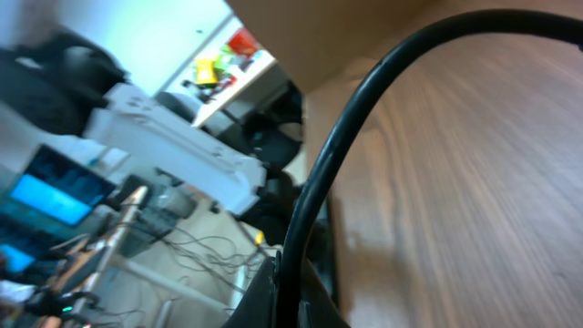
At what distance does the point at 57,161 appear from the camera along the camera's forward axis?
2.263 meters

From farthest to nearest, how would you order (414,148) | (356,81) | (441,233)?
(356,81), (414,148), (441,233)

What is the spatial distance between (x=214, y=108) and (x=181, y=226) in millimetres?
1591

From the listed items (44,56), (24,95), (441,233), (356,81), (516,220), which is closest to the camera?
(24,95)

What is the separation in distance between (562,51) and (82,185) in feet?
9.367

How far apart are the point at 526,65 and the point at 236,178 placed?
437 millimetres

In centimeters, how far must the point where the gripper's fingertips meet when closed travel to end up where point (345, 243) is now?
37.4

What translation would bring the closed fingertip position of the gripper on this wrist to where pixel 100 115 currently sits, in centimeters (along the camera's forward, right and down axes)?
(19.4, -18.5, -8.2)

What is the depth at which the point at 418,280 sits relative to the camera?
1.121 ft

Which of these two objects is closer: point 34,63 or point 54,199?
point 34,63

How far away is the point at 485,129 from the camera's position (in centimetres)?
40.1

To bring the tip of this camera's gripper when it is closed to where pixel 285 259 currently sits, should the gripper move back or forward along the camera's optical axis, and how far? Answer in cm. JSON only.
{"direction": "back", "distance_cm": 1.7}

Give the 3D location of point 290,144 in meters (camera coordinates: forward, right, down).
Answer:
(2.162, 0.012, -0.138)

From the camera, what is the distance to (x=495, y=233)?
316 mm

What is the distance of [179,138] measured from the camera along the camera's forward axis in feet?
1.084

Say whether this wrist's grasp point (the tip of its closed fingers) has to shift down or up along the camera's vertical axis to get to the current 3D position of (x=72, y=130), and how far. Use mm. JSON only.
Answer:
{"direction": "up", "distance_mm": 67}

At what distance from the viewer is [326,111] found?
2.437 ft

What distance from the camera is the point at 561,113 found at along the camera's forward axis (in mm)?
345

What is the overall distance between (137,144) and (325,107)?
530 mm

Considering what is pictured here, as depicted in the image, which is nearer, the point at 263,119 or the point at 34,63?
the point at 34,63

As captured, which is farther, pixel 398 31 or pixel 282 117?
pixel 282 117

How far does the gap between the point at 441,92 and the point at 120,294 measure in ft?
11.104

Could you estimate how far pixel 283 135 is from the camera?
2.303 metres

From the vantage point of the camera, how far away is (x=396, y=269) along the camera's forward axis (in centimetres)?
36.8

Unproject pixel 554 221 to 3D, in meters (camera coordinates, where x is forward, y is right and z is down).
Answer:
(0.287, 0.261, 0.057)

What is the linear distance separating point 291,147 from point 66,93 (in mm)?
1878

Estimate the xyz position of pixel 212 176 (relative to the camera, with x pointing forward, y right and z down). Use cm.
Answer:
(34.8, -8.9, 1.5)
